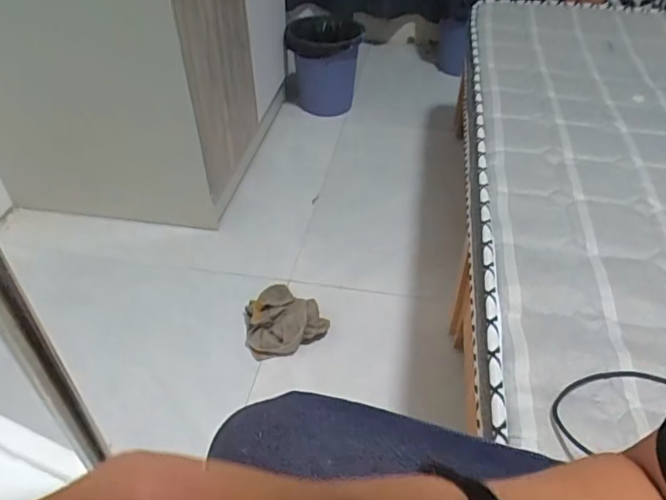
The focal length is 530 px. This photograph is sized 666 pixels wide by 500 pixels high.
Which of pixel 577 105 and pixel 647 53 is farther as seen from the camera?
pixel 647 53

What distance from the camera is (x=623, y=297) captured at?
652mm

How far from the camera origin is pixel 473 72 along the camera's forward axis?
43.81 inches

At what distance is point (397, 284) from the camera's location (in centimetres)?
122.7

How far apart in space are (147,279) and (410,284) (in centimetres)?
59.0

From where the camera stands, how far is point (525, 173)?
83.4cm

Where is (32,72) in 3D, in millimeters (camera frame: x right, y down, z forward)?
(-661, -391, 1197)

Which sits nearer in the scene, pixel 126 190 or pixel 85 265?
pixel 85 265

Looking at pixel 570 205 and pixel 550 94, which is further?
pixel 550 94

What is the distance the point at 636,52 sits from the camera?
1.26 meters

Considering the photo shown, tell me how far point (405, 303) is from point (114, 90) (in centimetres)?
80.0

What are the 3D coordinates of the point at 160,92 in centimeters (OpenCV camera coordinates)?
(-37.0, -33.8, 115.6)

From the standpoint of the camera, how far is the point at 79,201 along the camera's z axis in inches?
59.72

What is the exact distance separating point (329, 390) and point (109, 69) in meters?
0.82

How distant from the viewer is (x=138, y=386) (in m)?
0.96

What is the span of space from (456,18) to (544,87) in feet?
4.27

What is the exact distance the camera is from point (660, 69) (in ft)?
3.98

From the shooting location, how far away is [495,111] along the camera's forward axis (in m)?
0.99

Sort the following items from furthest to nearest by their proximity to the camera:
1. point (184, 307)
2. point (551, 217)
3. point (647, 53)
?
point (647, 53) → point (184, 307) → point (551, 217)

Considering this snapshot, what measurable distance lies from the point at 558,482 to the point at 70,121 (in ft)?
4.46

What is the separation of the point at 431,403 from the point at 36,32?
1.11m

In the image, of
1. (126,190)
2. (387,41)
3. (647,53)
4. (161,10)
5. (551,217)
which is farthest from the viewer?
(387,41)

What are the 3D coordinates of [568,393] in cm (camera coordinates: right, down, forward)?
(24.9, 15.2, 54.7)
